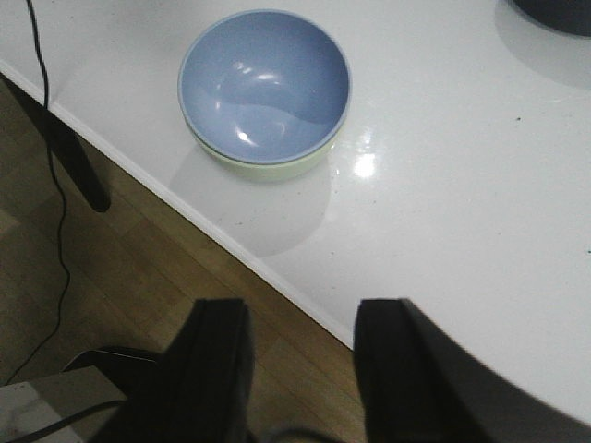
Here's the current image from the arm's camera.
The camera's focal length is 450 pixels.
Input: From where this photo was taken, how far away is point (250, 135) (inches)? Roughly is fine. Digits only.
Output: 16
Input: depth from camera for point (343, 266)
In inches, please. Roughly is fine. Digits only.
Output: 14
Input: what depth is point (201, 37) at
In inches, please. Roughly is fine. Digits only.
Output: 14
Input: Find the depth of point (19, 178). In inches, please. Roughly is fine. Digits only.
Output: 51
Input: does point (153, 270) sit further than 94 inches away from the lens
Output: no
